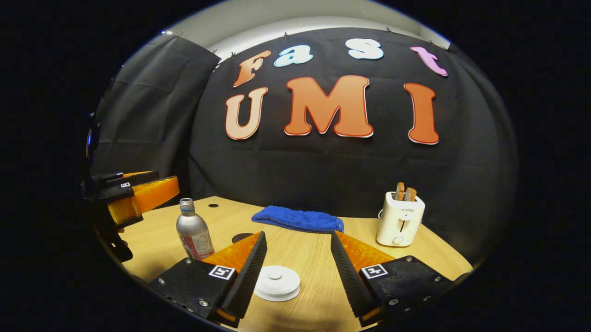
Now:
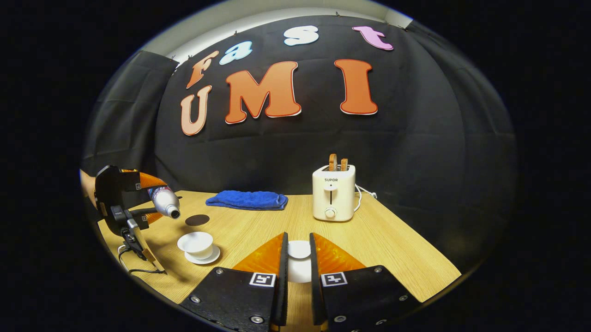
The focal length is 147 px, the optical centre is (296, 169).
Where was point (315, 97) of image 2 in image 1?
[386, 120]
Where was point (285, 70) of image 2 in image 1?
[356, 86]
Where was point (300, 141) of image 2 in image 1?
[366, 164]
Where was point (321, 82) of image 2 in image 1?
[392, 105]
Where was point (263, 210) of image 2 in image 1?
[322, 234]
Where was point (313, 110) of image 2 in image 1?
[382, 133]
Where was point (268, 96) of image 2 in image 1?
[339, 111]
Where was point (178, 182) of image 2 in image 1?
[213, 188]
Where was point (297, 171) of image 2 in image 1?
[354, 194]
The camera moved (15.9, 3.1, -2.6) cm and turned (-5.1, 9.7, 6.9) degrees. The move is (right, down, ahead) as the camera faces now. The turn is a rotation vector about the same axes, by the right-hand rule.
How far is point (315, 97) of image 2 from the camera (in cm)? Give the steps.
Match in image 1: (386, 120)
Lens distortion: too large to triangulate
Depth ≈ 51.2 cm
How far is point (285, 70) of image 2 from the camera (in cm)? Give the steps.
Match in image 1: (356, 86)
Lens distortion: too large to triangulate
Depth ≈ 50.0 cm
